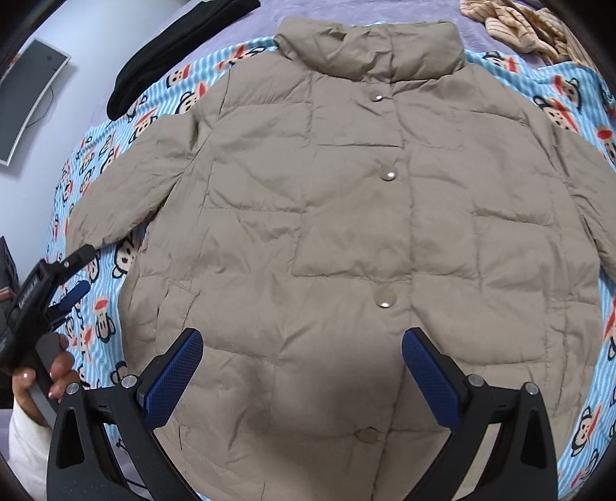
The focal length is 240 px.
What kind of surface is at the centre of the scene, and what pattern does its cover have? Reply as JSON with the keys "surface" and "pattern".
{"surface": "bed", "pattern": "blue and white stripes with cartoon monkey faces"}
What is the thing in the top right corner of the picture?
It is a bunched-up piece of beige, soft-looking fabric.
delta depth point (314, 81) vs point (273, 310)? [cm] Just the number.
4.2
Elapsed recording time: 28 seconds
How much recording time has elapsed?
28 seconds
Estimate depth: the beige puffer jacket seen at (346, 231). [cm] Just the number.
16.9
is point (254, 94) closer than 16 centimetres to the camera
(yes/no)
No
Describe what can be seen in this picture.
A tan padded jacket is spread out flat, front side up, on a bed with a blue and white cartoon-print cover. Black gripper jaws with blue pads reach in from the bottom, and a hand holding another black gripper is at the left edge. Some folded or bunched fabric lies near the top of the picture.
